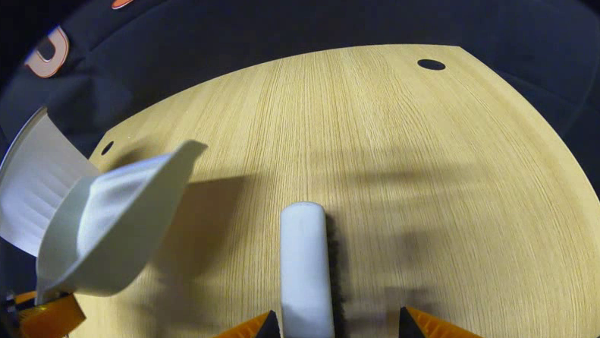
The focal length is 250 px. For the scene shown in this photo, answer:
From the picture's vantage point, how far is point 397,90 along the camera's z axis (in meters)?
0.342

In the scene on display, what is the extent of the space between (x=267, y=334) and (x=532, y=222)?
268 mm

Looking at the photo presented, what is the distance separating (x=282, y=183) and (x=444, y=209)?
0.172m

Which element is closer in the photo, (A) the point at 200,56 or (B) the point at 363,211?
(B) the point at 363,211

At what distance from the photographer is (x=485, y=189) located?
198 millimetres

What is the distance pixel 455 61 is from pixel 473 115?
0.220 m

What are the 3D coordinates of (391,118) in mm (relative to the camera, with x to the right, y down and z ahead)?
(117, -80, 299)

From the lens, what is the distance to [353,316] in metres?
0.158

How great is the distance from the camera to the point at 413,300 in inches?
6.00

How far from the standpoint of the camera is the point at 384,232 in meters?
0.201

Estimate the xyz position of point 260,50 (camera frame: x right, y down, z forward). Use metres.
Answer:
(-0.098, -0.316, 0.500)

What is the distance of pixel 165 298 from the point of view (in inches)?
8.30

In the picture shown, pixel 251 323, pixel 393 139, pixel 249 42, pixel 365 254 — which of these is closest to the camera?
pixel 251 323

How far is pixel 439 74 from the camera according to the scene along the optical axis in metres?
0.360

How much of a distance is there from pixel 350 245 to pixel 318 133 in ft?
0.555

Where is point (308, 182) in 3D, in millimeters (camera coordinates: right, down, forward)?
(9, 16, 260)

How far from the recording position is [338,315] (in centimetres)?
16.1

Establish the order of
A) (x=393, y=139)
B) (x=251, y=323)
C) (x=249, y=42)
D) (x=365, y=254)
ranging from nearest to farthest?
(x=251, y=323) → (x=365, y=254) → (x=393, y=139) → (x=249, y=42)

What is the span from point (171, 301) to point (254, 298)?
0.111m

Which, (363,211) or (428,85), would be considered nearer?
(363,211)

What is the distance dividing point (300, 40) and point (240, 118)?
0.271 m

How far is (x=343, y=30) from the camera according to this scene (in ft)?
1.476

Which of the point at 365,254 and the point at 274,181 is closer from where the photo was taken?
the point at 365,254
